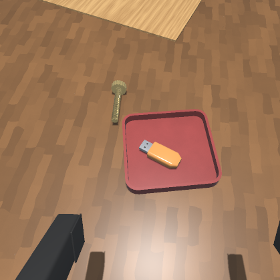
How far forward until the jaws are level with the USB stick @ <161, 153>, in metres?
That'd be 0.134 metres.
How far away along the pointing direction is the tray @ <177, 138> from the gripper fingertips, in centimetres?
I'd say 16.2 centimetres.
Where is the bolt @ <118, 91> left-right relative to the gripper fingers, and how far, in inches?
About 2.3 inches to the left, I think.
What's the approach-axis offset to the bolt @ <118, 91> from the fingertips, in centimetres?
20.2 centimetres from the fingertips.
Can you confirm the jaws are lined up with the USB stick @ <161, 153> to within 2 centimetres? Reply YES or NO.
YES
